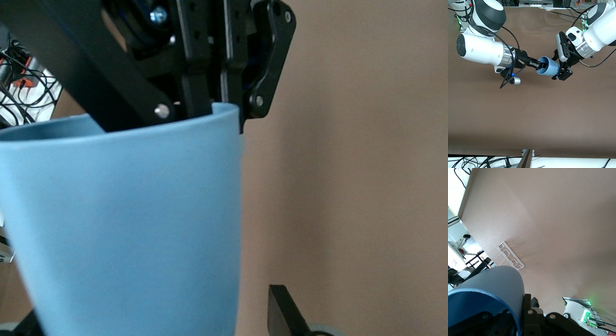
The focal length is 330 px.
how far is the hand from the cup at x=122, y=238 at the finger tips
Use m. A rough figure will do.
0.08
